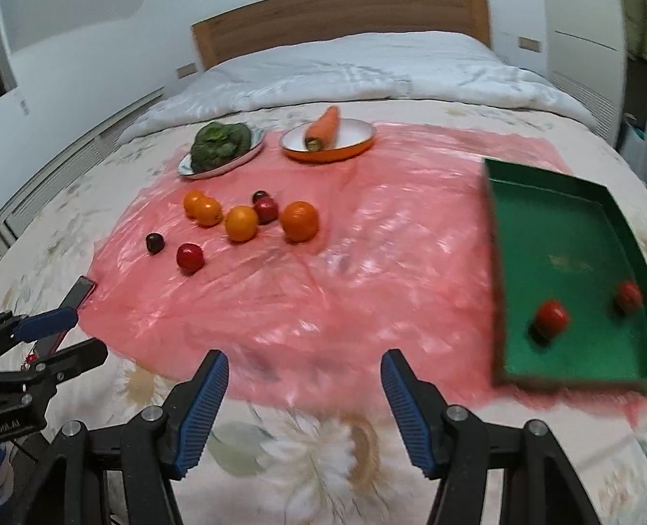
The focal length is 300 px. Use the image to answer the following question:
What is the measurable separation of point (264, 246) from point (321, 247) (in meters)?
0.069

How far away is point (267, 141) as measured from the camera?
22.58 inches

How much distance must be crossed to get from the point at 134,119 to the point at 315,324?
212.5cm

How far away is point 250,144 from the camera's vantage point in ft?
1.697

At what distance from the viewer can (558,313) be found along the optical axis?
185mm

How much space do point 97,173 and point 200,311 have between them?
2.879 ft

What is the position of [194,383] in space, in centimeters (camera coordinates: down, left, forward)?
(4.1, 4.3, 8.7)

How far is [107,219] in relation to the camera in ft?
1.570

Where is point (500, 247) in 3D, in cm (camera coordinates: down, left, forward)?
(-1.6, -16.2, 23.8)

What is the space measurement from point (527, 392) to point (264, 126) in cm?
71.2

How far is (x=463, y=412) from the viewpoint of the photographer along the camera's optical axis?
7.1 centimetres

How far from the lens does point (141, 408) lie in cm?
20.9

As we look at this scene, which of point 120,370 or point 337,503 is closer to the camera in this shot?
point 337,503

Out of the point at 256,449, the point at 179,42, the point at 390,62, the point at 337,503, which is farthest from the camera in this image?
the point at 179,42

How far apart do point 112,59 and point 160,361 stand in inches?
82.70

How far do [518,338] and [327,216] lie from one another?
0.245m

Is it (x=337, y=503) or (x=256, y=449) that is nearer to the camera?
(x=337, y=503)

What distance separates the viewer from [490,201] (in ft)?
0.948

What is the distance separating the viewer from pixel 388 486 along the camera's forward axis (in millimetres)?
151

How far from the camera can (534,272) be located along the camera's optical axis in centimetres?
24.7

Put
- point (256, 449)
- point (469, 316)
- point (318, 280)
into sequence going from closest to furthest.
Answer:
1. point (256, 449)
2. point (469, 316)
3. point (318, 280)

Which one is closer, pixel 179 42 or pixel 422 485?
pixel 422 485

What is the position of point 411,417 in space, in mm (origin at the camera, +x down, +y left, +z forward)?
(47, -28, 80)
